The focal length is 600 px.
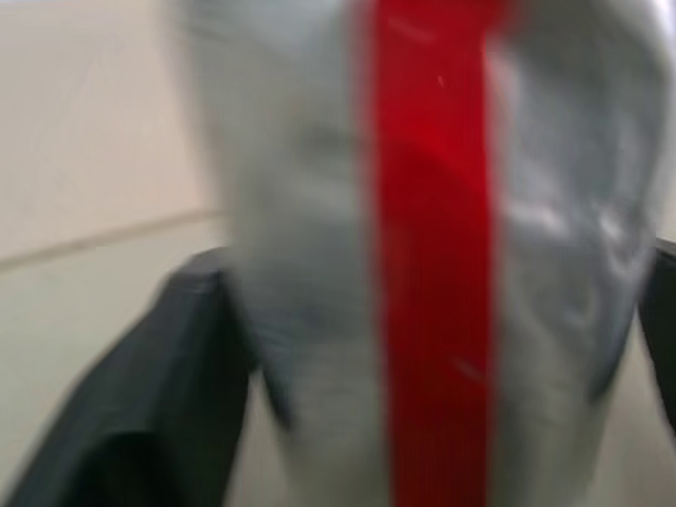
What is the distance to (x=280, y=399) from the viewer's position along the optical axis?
2.95 inches

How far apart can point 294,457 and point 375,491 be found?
0.49 inches

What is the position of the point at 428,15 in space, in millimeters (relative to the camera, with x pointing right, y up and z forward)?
(9, 24, 59)

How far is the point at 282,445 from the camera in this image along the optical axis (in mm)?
81

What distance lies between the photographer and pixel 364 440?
6.9cm

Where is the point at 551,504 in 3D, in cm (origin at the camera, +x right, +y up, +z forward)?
(2.7, -3.2, 7.6)

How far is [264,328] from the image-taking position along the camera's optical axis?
6.9 centimetres

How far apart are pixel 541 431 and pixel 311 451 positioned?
0.090 feet

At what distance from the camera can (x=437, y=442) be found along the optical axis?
6.6 cm

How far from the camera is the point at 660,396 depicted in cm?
8.1

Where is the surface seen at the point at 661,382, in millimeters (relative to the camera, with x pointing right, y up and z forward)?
(45, -18, 81)

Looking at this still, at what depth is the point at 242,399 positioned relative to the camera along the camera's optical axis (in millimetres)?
80

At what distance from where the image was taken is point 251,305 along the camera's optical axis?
6.9 centimetres

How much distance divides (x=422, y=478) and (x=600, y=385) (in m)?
0.02

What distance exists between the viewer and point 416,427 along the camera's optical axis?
2.59 inches
